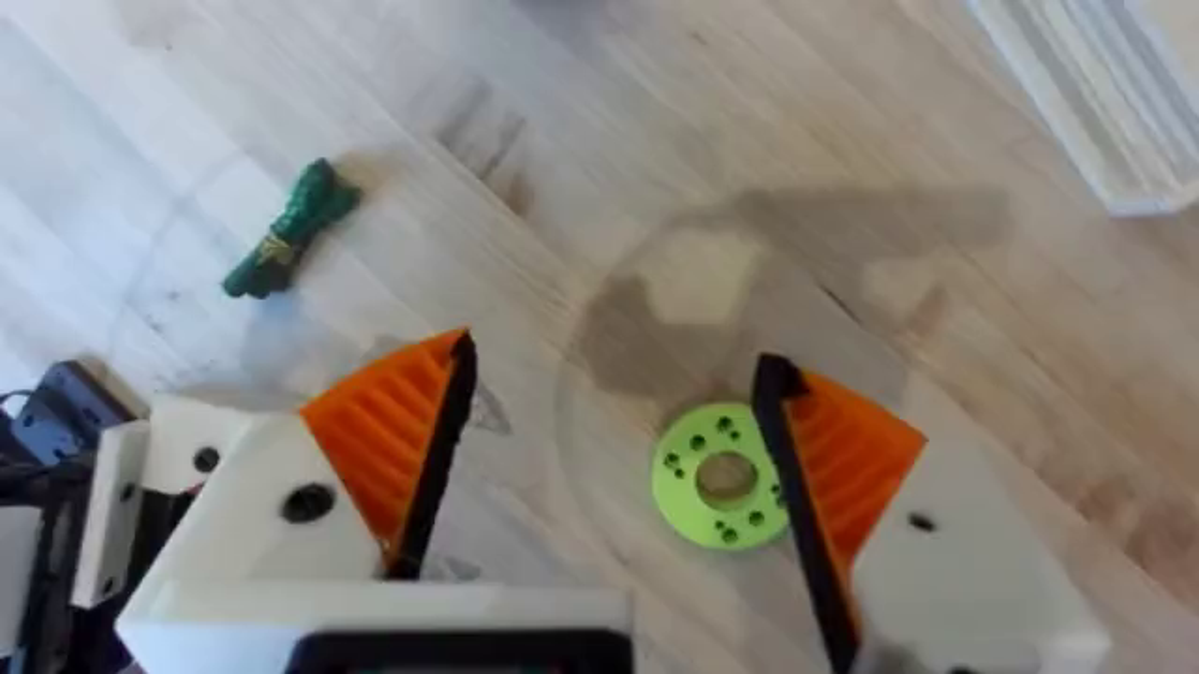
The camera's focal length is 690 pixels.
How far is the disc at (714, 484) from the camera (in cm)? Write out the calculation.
True span ≈ 8.7 cm
Endpoints: (687, 414), (740, 550)
Span in pixels = √((740 − 687)² + (550 − 414)²) = 146 px
Distance = focal length × true span / span in pixels = 690 × 8.7 / 146 = 41.1 cm
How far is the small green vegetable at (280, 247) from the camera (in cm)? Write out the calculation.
True span ≈ 9.9 cm
Endpoints: (241, 296), (340, 174)
Span in pixels = √((340 − 241)² + (296 − 174)²) = 157 px
Distance = focal length × true span / span in pixels = 690 × 9.9 / 157 = 43.5 cm
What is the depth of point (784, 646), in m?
0.429
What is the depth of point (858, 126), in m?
0.386
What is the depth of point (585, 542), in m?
0.441
